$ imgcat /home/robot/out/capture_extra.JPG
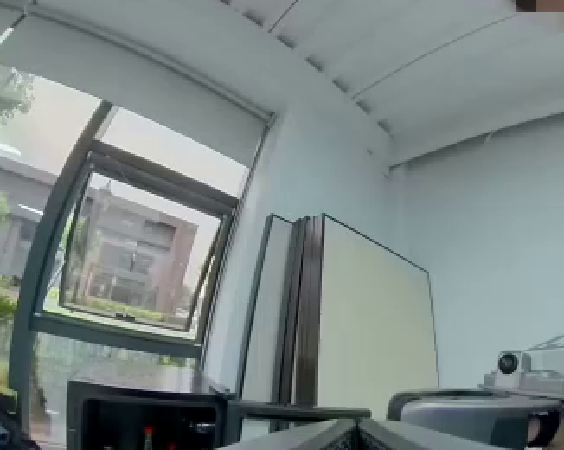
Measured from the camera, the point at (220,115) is 1.65 metres away.
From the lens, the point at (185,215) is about 1.59 metres away.
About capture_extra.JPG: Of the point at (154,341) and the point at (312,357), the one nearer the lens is the point at (312,357).
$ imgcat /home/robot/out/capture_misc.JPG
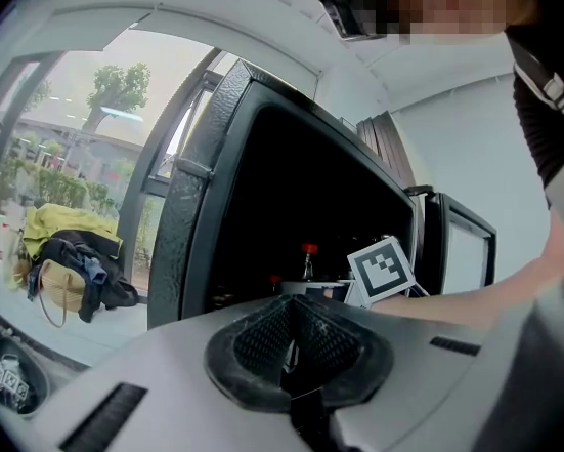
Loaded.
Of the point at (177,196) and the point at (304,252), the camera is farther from the point at (304,252).
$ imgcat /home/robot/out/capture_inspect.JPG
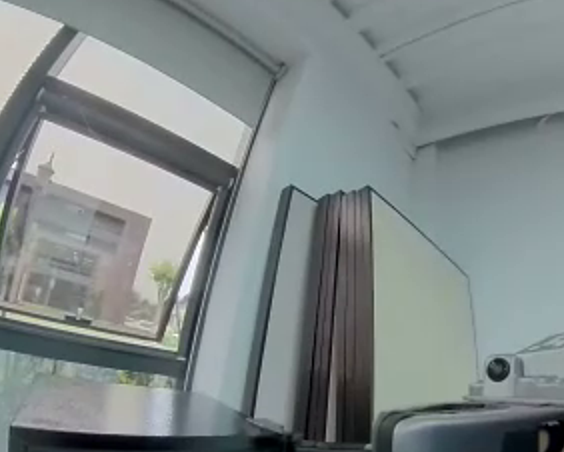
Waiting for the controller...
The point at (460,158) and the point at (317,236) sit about 1.26 metres from each other.
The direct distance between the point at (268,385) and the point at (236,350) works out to 0.16 metres.
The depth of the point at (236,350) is 0.93 metres.
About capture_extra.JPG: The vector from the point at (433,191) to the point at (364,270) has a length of 1.00 metres.
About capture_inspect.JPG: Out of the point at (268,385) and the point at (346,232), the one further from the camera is the point at (346,232).
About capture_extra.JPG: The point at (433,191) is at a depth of 1.68 metres.
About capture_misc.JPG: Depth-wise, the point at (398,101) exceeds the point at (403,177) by 0.70 metres.
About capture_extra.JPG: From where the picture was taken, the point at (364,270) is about 1.13 metres away.
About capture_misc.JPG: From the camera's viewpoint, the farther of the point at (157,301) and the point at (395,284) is the point at (395,284).
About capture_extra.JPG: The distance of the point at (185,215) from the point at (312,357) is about 1.13 metres.
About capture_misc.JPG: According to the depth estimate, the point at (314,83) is 1.10 metres from the camera.
